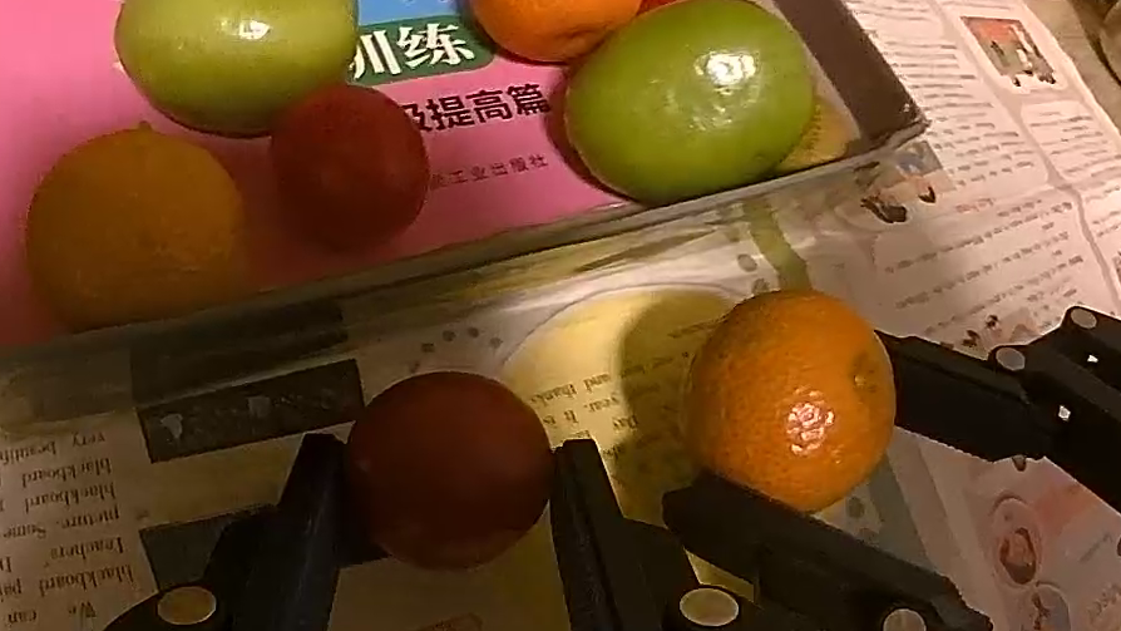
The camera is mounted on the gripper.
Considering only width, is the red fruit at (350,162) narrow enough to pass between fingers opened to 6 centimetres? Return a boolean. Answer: true
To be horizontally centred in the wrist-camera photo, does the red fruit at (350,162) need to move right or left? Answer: right
